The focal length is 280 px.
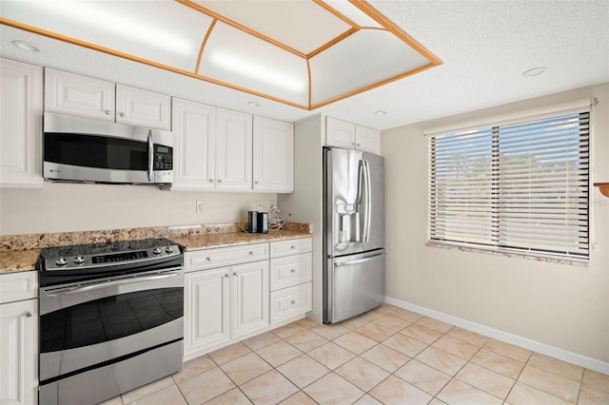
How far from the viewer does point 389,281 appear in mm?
3652

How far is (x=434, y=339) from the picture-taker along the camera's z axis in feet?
9.00

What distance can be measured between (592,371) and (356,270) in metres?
2.04

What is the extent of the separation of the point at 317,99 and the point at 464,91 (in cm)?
129

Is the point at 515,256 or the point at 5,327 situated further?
the point at 515,256

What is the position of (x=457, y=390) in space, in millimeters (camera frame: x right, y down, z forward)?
(1091, 1342, 2016)

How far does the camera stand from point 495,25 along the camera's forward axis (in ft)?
4.97

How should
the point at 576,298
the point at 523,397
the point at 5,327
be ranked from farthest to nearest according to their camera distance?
the point at 576,298
the point at 523,397
the point at 5,327

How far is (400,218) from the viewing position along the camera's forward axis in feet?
11.6

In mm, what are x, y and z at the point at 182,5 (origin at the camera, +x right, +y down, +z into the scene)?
(-772, -1246, 1781)

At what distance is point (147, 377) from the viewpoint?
2039 mm

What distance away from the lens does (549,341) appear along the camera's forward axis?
8.14 feet

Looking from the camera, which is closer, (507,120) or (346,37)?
(346,37)

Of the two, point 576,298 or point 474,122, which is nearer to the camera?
point 576,298

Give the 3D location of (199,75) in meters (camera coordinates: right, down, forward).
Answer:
(-0.79, -0.95, 2.12)

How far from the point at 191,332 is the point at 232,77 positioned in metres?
2.08

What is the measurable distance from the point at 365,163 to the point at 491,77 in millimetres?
1414

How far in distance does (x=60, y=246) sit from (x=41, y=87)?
116cm

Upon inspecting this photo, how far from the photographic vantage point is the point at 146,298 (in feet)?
6.70

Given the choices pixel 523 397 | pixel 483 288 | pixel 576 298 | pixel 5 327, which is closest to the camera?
pixel 5 327

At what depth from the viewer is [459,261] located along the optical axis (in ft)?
9.98

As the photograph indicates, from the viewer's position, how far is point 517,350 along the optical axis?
257cm

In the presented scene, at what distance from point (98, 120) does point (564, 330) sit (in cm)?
414
